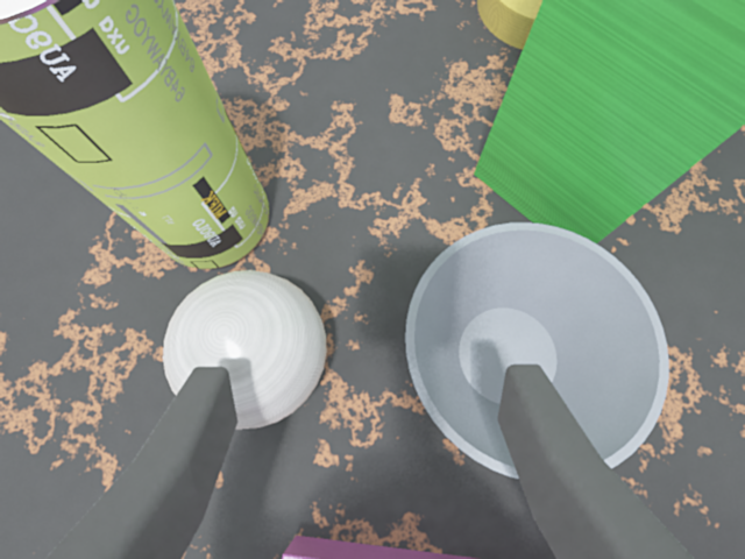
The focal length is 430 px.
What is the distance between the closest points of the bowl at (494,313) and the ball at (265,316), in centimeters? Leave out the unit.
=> 3.0
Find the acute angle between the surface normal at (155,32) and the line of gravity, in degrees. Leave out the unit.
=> 90
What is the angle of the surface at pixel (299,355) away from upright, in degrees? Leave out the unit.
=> 38
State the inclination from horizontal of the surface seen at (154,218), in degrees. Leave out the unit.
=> 90
